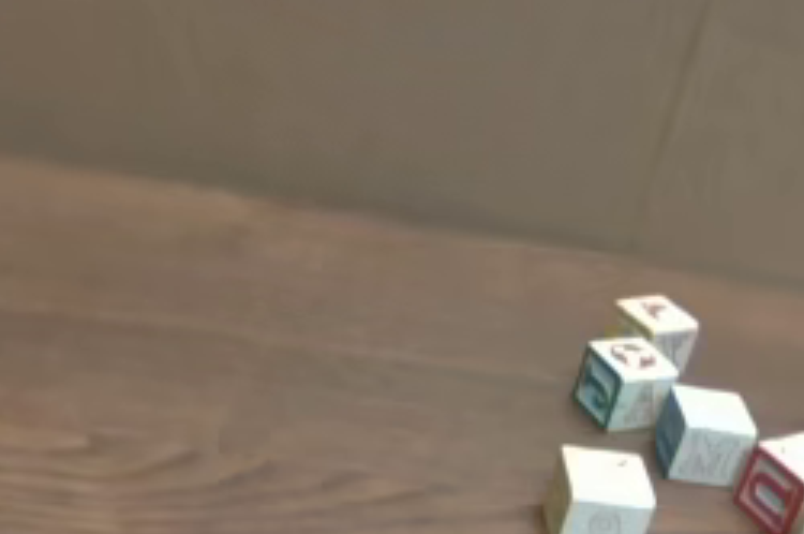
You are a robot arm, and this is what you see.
The width of the line-drawing cube at (705, 432) is 3.8 cm.
Measured from the camera, the line-drawing cube at (705, 432) is 41.8 cm away.
Going straight from the red-faced cube at (799, 471) to the line-drawing cube at (705, 432) covers 3.9 cm.
